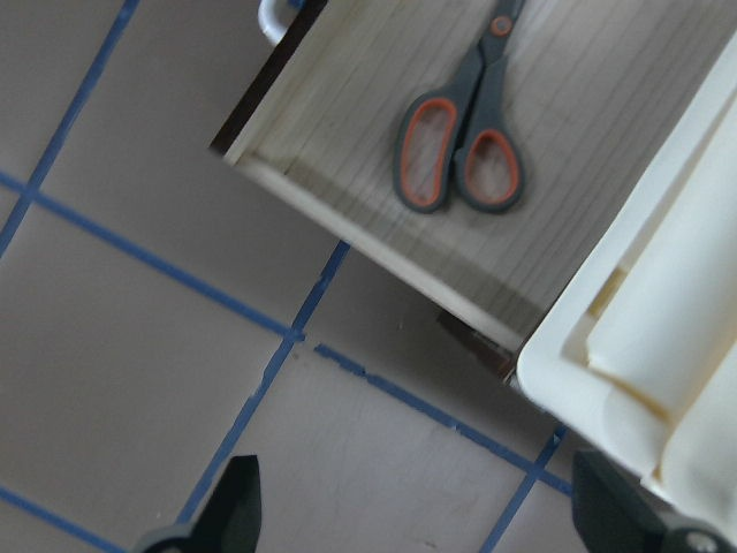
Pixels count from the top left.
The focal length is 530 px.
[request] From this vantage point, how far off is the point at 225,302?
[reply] 44.4 cm
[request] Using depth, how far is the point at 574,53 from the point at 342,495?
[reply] 38.7 cm
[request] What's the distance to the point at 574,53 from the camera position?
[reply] 34.1 cm
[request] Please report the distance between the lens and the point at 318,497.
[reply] 46.1 cm
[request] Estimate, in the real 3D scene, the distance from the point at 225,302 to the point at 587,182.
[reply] 29.2 cm
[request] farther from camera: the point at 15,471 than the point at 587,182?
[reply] Yes
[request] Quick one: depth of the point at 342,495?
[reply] 46.2 cm
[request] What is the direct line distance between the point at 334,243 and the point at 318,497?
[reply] 22.0 cm
